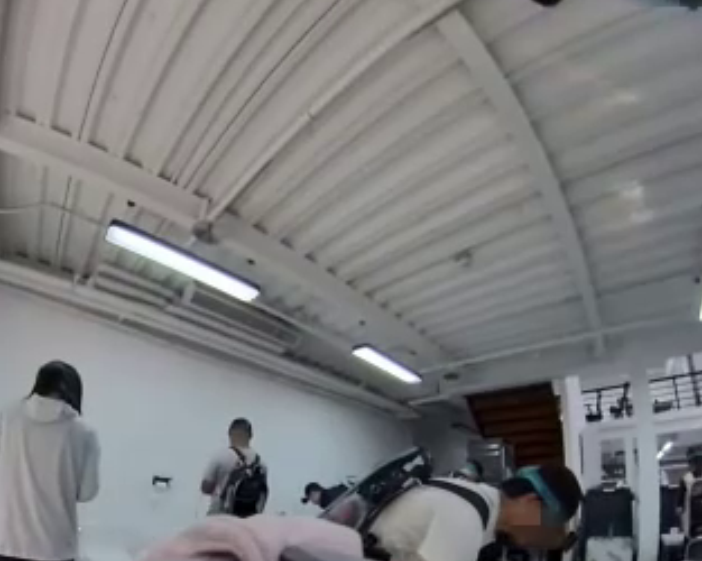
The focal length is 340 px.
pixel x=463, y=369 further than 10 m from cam No.
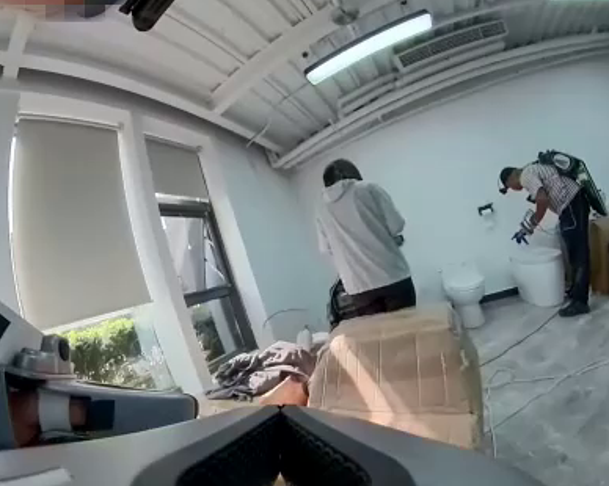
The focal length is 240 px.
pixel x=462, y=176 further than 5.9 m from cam No.
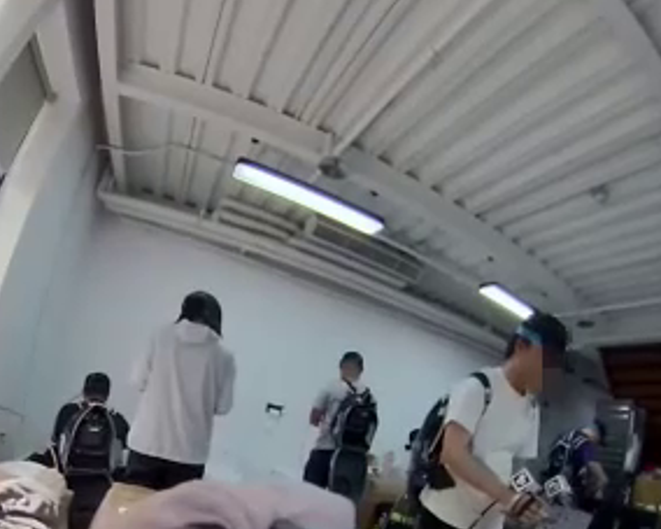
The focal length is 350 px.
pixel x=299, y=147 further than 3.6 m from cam No.
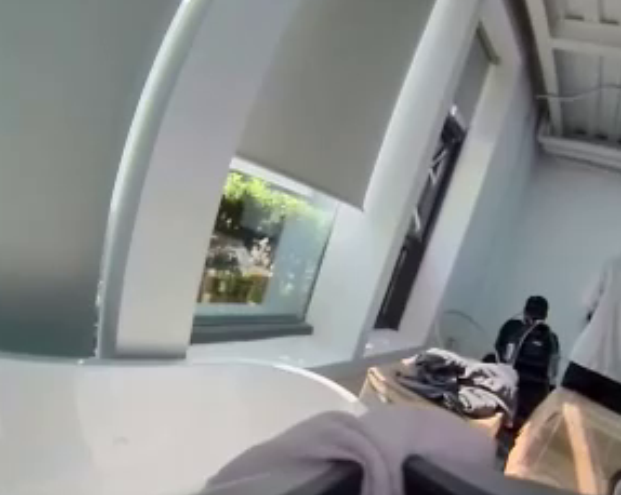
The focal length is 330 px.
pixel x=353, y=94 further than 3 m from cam No.
